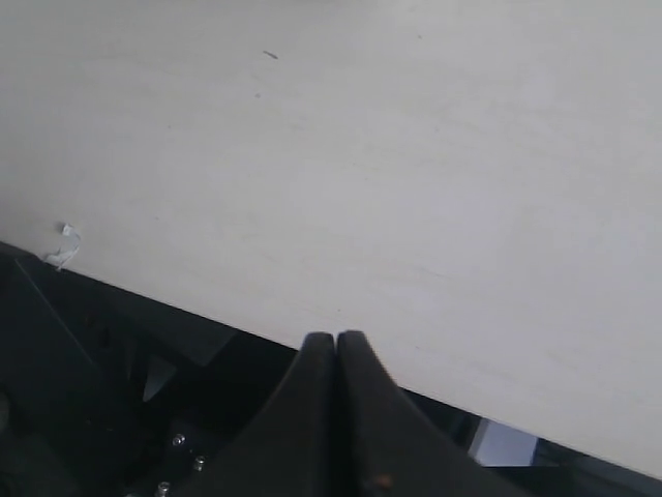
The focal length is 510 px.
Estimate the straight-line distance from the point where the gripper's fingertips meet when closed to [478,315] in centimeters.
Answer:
24.9

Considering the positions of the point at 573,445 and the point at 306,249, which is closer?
the point at 573,445

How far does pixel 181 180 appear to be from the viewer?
1.419ft

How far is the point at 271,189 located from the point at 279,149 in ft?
0.106

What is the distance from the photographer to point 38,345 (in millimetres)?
490

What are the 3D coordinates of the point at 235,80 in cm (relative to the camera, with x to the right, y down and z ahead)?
(-7.6, -12.0, 41.4)

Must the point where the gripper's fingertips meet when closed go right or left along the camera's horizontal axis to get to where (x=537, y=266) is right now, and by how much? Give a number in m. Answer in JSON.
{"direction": "right", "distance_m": 0.133}

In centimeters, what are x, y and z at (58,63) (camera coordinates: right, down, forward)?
(-25.3, -15.4, 48.0)

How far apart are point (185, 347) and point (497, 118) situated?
0.424 m

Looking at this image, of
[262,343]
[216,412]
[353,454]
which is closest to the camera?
[353,454]

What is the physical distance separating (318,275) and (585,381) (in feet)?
0.629

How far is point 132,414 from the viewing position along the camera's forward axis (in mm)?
516

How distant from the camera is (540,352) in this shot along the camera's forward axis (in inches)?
13.12

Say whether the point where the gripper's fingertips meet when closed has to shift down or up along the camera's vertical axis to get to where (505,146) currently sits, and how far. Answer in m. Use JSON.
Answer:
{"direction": "up", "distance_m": 0.088}

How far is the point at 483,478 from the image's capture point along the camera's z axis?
0.211 ft

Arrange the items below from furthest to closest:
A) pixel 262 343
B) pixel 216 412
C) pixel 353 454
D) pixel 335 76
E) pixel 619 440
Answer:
1. pixel 216 412
2. pixel 262 343
3. pixel 335 76
4. pixel 619 440
5. pixel 353 454

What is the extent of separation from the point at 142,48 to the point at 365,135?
8.70 inches

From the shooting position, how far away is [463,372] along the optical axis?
13.81 inches

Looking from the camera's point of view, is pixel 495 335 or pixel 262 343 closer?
pixel 495 335

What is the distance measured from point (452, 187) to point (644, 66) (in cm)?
13.3

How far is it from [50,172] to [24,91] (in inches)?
3.38

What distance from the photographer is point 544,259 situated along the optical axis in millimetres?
332

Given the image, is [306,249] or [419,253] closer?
[419,253]

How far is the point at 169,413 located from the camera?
54.7cm

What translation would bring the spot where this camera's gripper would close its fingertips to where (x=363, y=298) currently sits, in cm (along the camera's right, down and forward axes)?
(2.3, 1.8, 25.6)

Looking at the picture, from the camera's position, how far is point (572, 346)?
1.072 ft

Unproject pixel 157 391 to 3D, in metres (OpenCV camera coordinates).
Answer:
(-0.192, 0.182, 0.574)
